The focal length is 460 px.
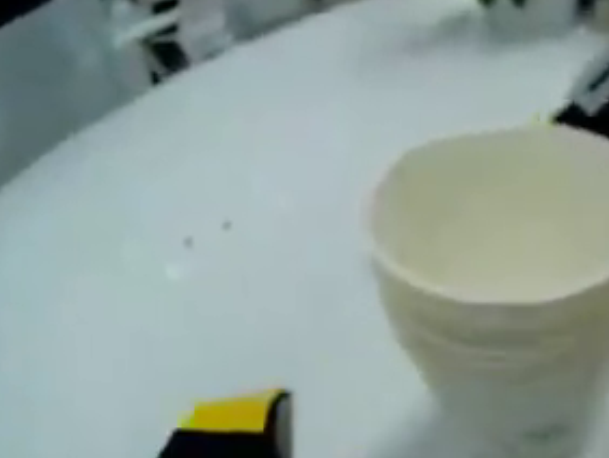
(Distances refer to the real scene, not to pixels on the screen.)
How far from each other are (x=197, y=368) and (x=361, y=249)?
0.414 ft

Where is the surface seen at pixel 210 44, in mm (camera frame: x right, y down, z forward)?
(-572, -951, 2343)

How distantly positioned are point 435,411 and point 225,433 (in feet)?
0.375

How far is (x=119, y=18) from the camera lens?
13.570 feet

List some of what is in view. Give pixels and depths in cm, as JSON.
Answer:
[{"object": "white table", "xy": [134, 294], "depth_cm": 32.7}]

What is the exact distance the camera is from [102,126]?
0.777 m

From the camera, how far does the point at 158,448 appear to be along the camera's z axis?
0.706 feet

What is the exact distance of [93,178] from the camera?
1.841ft

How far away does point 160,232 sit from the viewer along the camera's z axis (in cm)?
38.9

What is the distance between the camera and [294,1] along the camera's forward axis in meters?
2.521

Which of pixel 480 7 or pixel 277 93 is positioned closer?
pixel 277 93

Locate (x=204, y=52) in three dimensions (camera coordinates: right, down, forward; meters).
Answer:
(-0.611, -0.916, 2.380)

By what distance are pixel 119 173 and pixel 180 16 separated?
84.04 inches

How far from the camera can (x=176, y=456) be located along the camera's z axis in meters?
0.096

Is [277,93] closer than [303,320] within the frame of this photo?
No

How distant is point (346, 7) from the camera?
1112 mm

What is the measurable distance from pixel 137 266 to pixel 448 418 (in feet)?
0.877

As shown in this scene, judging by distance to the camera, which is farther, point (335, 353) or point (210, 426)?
point (335, 353)
